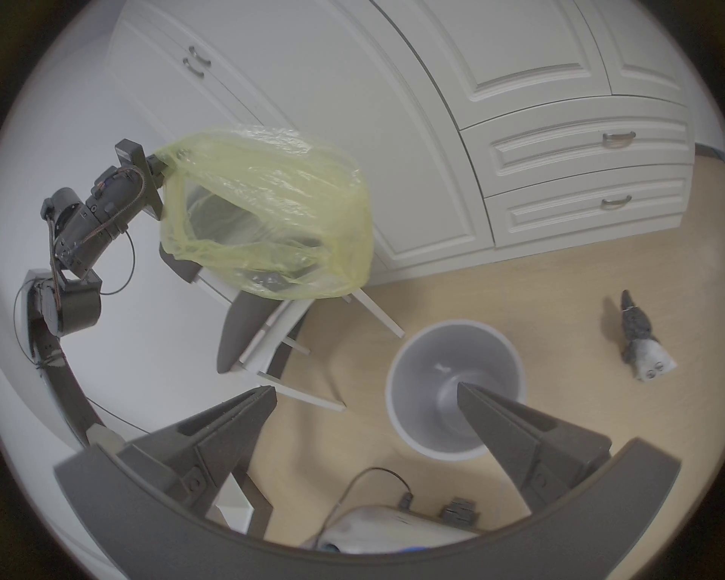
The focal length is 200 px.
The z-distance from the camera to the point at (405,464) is 402 mm.
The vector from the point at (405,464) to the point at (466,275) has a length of 623 mm.
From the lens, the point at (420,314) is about 675 mm away.
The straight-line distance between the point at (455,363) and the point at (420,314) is 267 mm.
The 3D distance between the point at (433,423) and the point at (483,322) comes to 316 mm.
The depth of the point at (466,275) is 646 mm.
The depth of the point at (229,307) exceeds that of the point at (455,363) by 221 mm.
